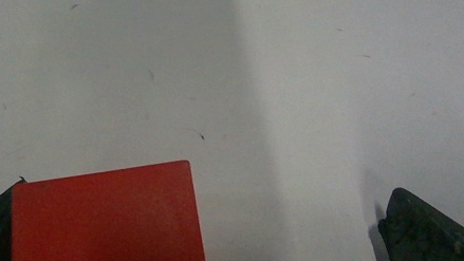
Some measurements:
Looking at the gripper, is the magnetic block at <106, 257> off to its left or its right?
Left!
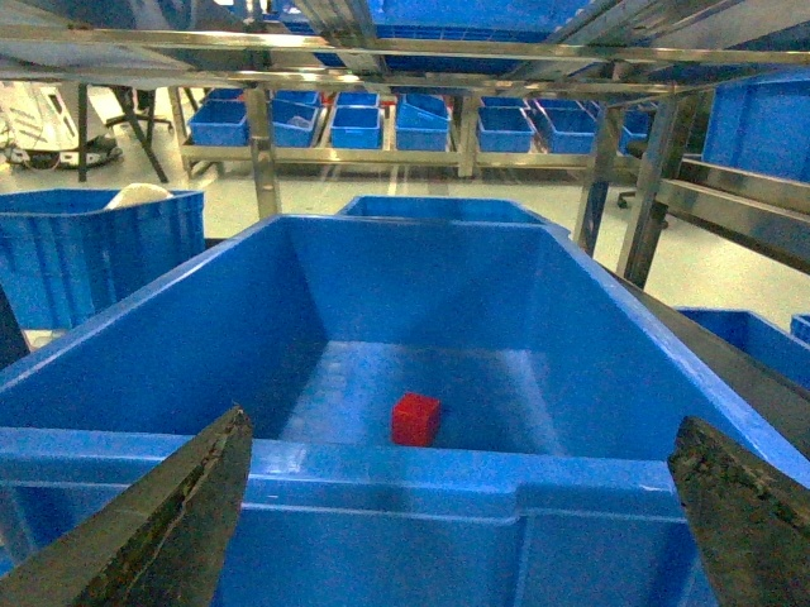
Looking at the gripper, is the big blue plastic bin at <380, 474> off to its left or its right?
Left!
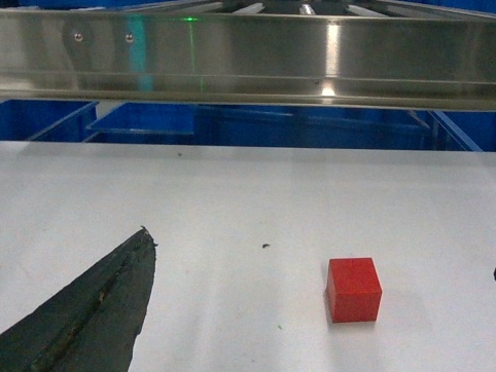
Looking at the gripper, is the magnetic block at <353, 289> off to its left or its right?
Right!
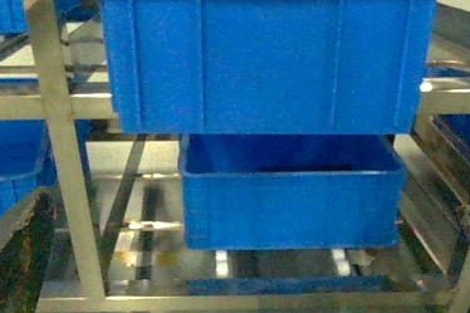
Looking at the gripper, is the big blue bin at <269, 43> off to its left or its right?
Right!
